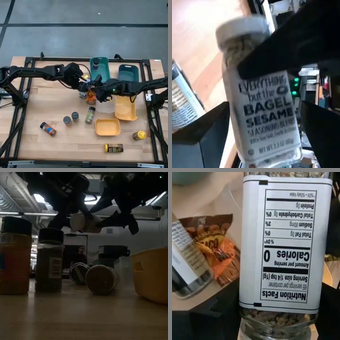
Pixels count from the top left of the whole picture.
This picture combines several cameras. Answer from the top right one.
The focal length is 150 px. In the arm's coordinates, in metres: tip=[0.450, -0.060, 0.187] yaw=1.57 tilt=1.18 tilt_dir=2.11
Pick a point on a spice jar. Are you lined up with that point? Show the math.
Spice jar: at (267, 107)
Spot straight below the gripper: (262, 109)
Error right in the picture ≈ -0.003 m
Error up in the picture ≈ 0.002 m
Picture right, in the arm's axes = (cos(yaw), sin(yaw)) = (cos(1.57), sin(1.57)) = (0.001, 1.000)
Picture up, in the arm's axes = (-sin(yaw), cos(yaw)) = (-1.000, 0.001)
Move = error right * picture right + error up * picture up = -0.003 * (0.001, 1.000) + 0.002 * (-1.000, 0.001) = (-0.002, -0.003) m
Target = tip + move = (0.450, -0.060) + (-0.002, -0.003) = (0.448, -0.063) m
Distance to move = sqrt((-0.002)^2 + (-0.003)^2) = 0.004 m
Lined up (within 0.02 m)? 0.004 < 0.02, so yes
